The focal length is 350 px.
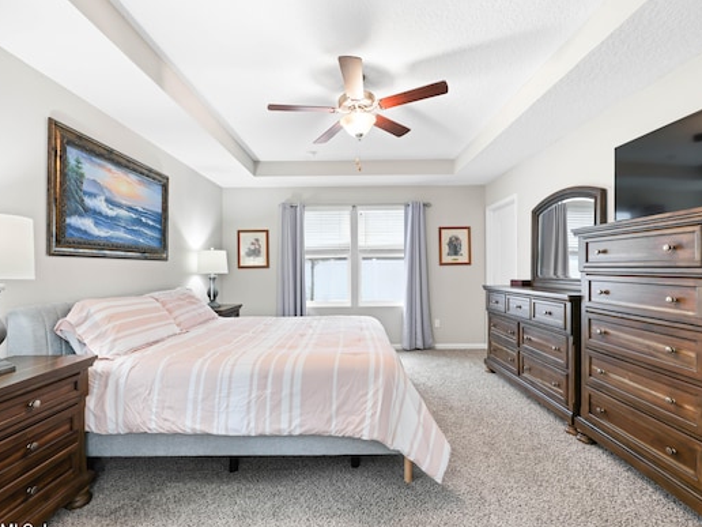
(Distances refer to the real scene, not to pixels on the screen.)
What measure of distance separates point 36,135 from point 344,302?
3910 mm

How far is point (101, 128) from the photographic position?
272 centimetres

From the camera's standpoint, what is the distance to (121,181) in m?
2.91

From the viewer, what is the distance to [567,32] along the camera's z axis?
2.17 metres

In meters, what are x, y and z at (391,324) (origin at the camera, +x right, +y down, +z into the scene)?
(0.60, 0.91, 5.27)

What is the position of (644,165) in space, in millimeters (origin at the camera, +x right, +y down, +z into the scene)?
(1906, -635, 2318)

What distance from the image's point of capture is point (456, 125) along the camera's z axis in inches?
143

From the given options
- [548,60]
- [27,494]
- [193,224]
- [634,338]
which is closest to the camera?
[27,494]

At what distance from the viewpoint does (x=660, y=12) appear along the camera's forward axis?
1.74 meters

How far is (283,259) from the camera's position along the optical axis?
5.11 m

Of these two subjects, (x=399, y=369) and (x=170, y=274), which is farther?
(x=170, y=274)

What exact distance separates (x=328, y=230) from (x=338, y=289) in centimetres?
89

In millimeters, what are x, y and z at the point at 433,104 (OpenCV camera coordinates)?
(721, -1393, 3120)

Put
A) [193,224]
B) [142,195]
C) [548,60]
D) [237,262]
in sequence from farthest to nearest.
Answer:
[237,262], [193,224], [142,195], [548,60]

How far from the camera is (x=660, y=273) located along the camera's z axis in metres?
1.79

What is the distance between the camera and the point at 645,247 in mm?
1873

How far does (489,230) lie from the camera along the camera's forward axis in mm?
5126

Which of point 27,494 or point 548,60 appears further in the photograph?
point 548,60

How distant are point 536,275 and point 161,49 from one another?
3.92 meters

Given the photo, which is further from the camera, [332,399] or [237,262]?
[237,262]

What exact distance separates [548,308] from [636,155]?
48.0 inches

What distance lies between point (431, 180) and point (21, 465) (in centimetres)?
475

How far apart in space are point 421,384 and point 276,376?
7.16ft
